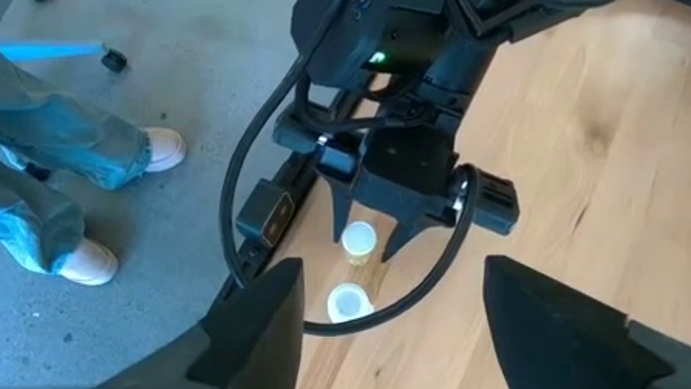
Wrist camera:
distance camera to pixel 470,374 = 41.6 centimetres
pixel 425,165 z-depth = 30.9 centimetres
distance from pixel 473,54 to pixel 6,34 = 171.6 centimetres
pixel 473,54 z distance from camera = 29.8 centimetres
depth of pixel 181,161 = 137.9 centimetres
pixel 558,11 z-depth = 25.6 centimetres
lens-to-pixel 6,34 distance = 151.9 centimetres
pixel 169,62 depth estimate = 149.0 centimetres
